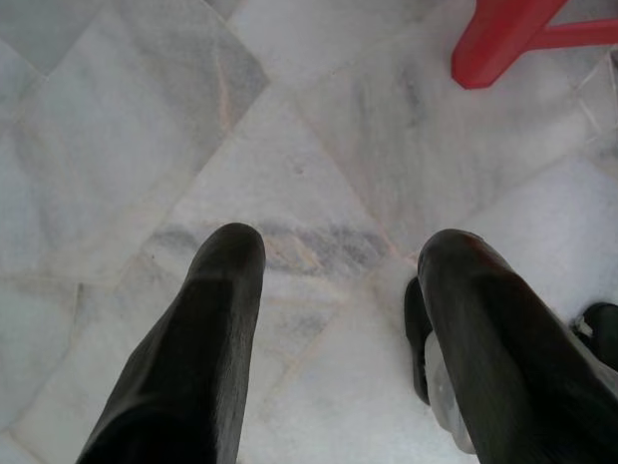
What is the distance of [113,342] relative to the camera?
69.7 centimetres

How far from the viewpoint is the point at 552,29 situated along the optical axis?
0.486 m

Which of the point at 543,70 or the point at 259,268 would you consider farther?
the point at 543,70

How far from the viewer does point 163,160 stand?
0.691 m

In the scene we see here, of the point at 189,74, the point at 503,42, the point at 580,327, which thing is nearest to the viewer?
the point at 503,42

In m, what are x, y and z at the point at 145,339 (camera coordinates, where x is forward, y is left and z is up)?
(0.068, 0.028, -0.018)

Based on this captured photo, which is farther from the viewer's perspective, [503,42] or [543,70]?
[543,70]

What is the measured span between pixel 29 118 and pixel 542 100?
880 mm

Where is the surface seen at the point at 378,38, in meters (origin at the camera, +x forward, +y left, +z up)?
(0.651, -0.112, 0.314)

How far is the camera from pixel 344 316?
638 mm

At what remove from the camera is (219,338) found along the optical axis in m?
0.064

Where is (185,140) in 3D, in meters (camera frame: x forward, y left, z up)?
(0.686, 0.210, 0.156)

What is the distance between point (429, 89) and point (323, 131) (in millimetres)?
181

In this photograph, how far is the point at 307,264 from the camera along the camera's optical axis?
649 millimetres

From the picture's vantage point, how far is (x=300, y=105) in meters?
0.662

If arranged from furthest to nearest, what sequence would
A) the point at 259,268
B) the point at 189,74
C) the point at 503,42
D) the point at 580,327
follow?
the point at 189,74
the point at 580,327
the point at 503,42
the point at 259,268

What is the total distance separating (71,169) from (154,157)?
15.9 centimetres

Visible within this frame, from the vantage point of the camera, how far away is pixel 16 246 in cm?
72.4

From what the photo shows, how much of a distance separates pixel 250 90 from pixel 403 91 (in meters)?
0.251

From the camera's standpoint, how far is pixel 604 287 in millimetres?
599

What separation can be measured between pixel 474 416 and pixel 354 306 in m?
0.569

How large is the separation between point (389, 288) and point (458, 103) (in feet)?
1.027
